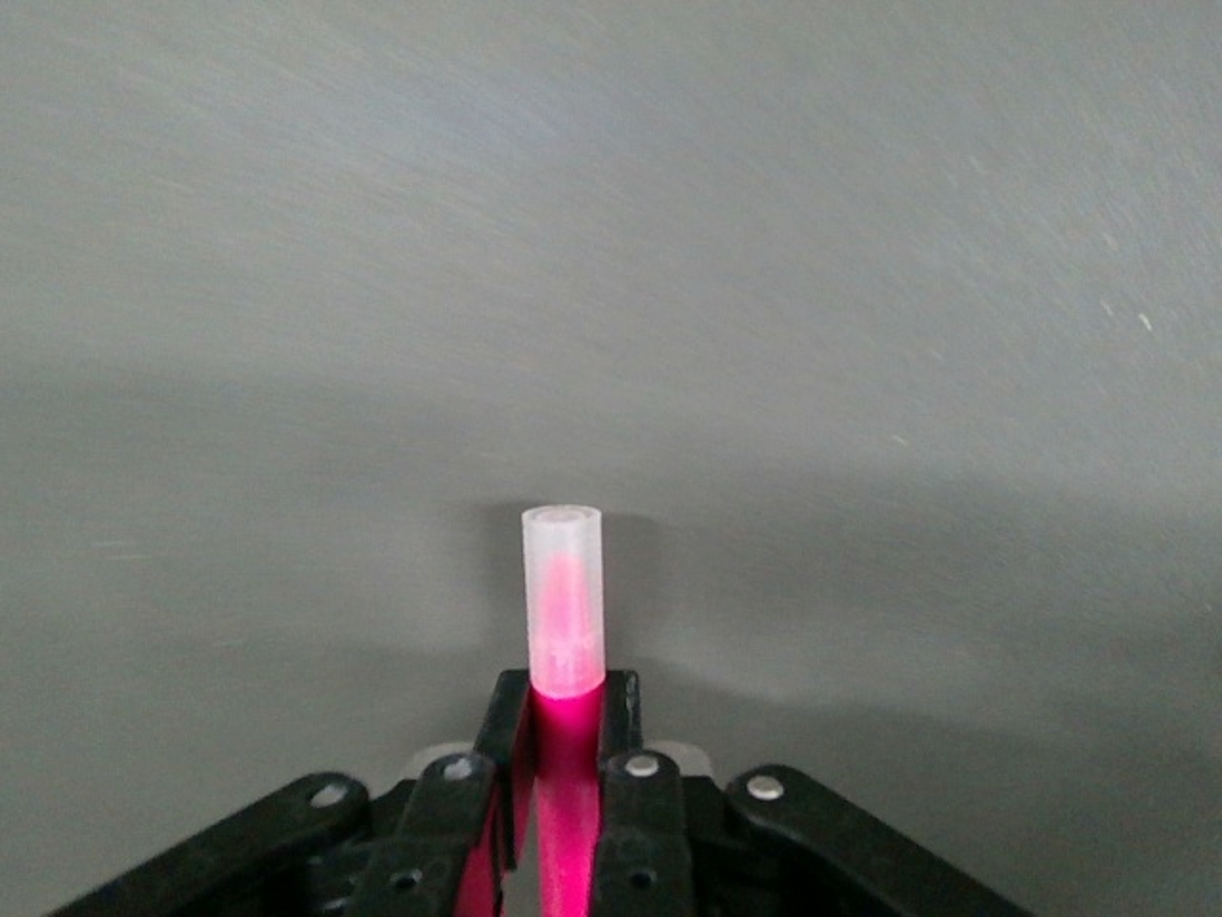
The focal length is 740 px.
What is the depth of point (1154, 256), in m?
0.152
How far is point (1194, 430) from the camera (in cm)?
15.8
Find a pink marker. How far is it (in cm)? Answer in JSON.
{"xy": [562, 535], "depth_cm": 13.5}
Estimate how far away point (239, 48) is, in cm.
14.9
